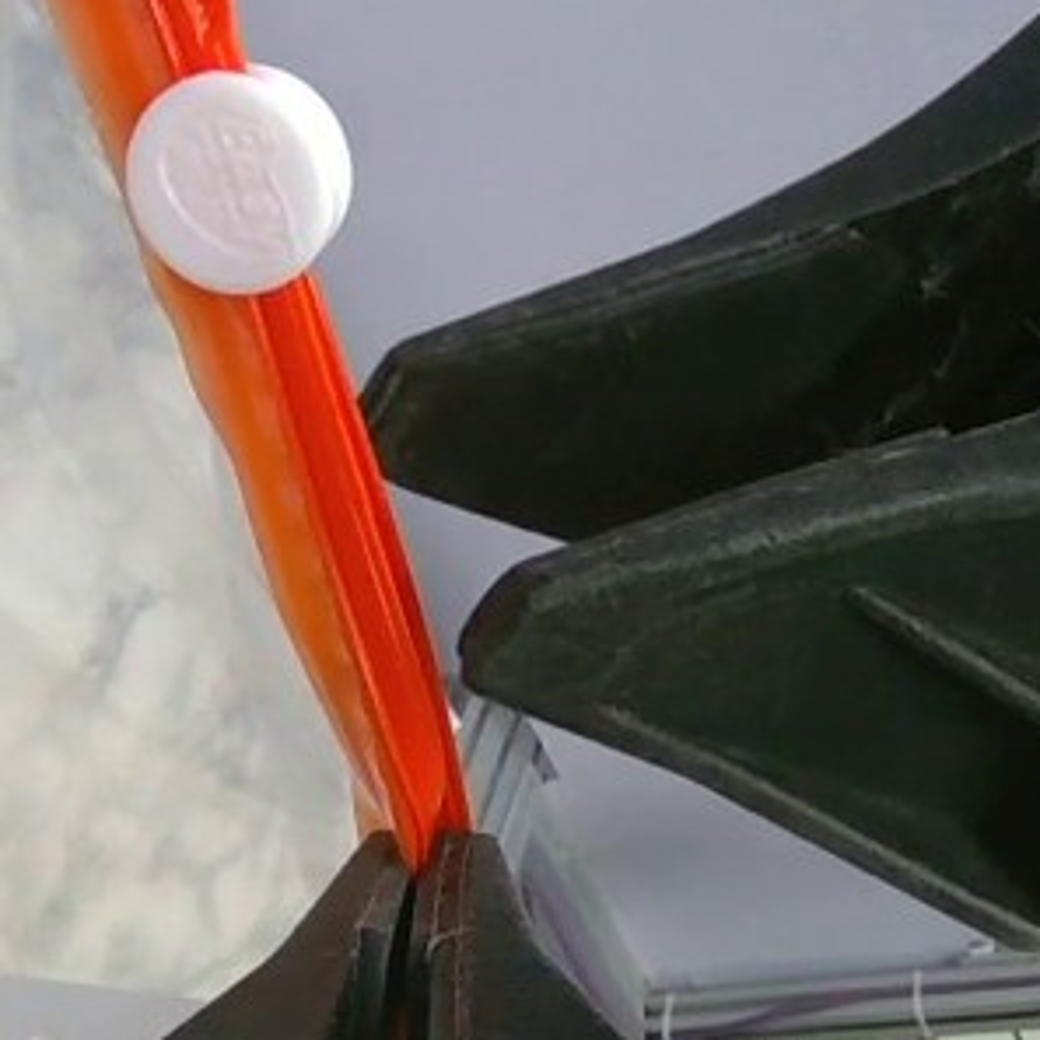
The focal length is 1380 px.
### need width of the white slider
(Unit: m) Reply in plain English.
Around 0.016 m across.

